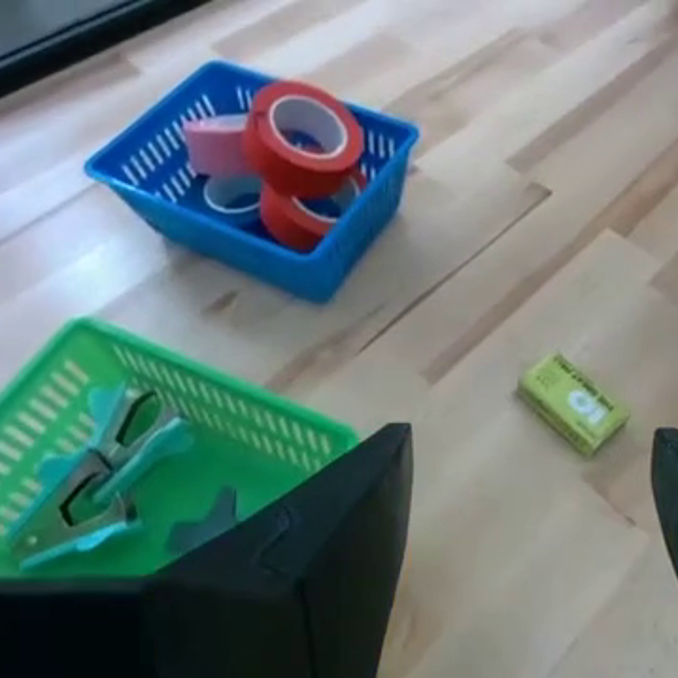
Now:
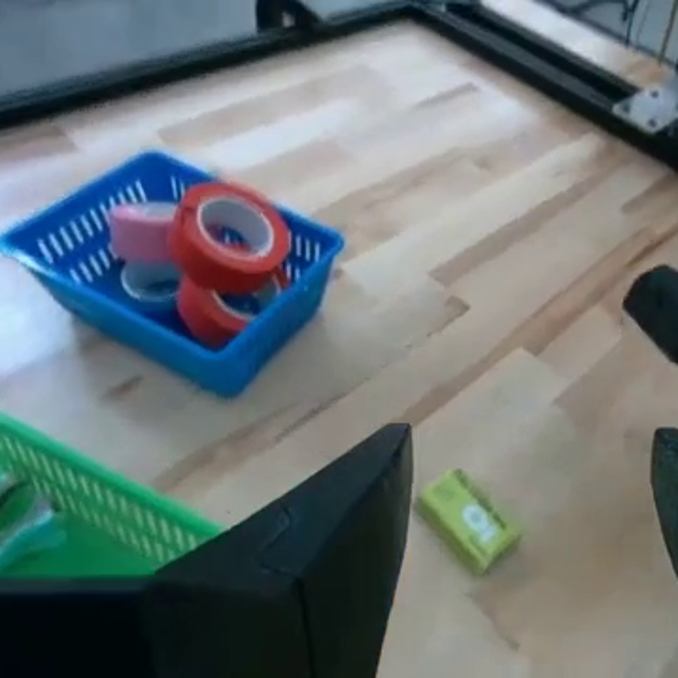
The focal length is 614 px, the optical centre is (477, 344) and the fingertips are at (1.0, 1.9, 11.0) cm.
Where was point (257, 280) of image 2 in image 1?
[336, 181]
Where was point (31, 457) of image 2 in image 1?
[152, 369]
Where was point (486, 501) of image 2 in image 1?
[590, 385]
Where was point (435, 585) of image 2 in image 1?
[546, 466]
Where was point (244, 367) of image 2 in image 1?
[332, 271]
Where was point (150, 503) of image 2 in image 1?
[269, 404]
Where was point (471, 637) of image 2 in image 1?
[586, 512]
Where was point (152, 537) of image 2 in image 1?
[271, 435]
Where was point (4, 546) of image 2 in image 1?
[141, 452]
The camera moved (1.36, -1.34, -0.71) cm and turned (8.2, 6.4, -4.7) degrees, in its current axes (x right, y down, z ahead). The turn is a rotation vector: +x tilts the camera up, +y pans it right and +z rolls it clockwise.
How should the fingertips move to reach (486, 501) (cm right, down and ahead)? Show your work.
Same point in image 1: (590, 385)
Lens distortion: small
Without the rotation = (590, 385) rotated by (-8.2, -6.4, 4.7) degrees = (514, 480)
Parallax in x = 514 - 486 = 28 px
Pixels from centre = 514 - 477 = 37 px
Depth = (focal length · move right - pixels from centre · move ahead) / parallax = (614 · 1.36 - 37 · (-0.71)) / 28 = (835.04 - (-26.27)) / 28 = 861.31 / 28 = 30.8 cm
Right of the camera = (x - centre x) · depth / focal length = (486 - 477) · 30.8 / 614 = 0.5 cm
Down from the camera = (y - centre y) · depth / focal length = (501 - 344) · 30.8 / 614 = 7.9 cm
Offset = (right, down, depth) - fingertips = (0.5, 7.9, 30.8) - (1.0, 1.9, 11.0) = (-0.5, 6.0, 19.8) cm
Is that point where the fingertips would close? no
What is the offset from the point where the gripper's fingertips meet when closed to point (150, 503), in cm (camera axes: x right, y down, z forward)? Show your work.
Same point in image 1: (269, 404)
Lens distortion: small
Without the rotation = (269, 404) rotated by (-8.2, -6.4, 4.7) degrees = (175, 478)
Parallax in x = 175 - 150 = 25 px
Pixels from centre = 175 - 477 = -302 px
Depth = (focal length · move right - pixels from centre · move ahead) / parallax = (614 · 1.36 - (-302) · (-0.71)) / 25 = (835.04 - 214.42) / 25 = 620.62 / 25 = 24.8 cm
Right of the camera ≈ -13.4 cm
Down from the camera ≈ 6.5 cm
Offset = (right, down, depth) - fingertips = (-13.4, 6.5, 24.8) - (1.0, 1.9, 11.0) = (-14.4, 4.6, 13.8) cm
Is that point where the fingertips would close? no
